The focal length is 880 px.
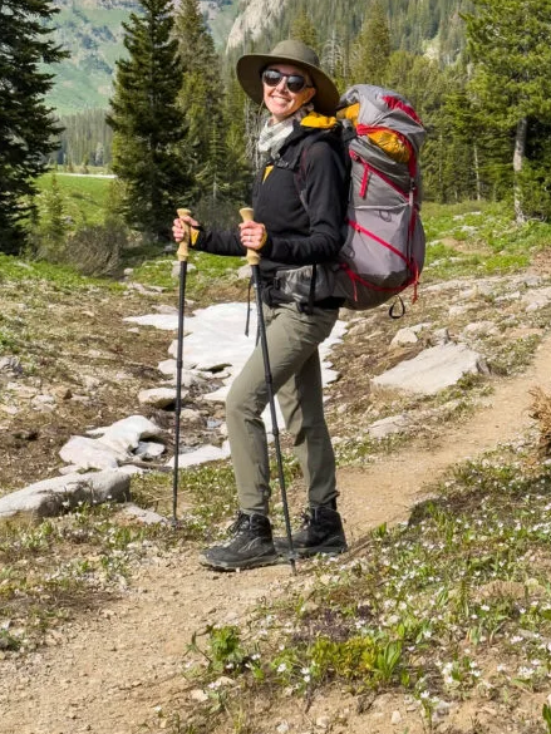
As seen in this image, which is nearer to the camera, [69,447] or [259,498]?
[259,498]

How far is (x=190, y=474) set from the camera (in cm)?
1137

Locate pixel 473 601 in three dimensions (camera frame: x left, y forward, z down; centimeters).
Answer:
(-118, 543, 138)

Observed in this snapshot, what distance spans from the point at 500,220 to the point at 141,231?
1801 centimetres

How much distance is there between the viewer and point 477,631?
16.5 ft

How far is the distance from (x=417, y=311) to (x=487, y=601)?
16005mm

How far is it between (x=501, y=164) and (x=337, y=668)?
108 ft

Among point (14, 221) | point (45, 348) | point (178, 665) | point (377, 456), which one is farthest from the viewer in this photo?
point (14, 221)

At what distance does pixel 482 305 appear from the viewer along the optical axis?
20.0 meters

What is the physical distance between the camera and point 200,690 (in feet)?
17.1

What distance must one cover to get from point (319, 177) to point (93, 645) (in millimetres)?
3575

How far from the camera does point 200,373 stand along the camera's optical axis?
1853 centimetres

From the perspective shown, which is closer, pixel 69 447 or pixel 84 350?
pixel 69 447

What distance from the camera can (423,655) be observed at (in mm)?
4988

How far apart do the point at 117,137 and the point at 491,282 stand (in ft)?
95.5

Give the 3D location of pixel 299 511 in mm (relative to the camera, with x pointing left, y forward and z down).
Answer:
(-248, 9490, 1501)

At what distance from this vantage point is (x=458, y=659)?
15.9ft

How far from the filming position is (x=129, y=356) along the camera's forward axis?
18.7 meters

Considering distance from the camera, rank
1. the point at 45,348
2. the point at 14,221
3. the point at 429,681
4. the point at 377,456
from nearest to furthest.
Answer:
the point at 429,681
the point at 377,456
the point at 45,348
the point at 14,221

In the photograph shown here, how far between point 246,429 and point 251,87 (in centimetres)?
266

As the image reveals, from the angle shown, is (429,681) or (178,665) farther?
(178,665)

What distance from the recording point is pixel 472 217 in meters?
39.6

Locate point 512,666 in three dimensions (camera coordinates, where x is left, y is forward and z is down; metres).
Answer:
(-1.21, 4.70, 1.51)
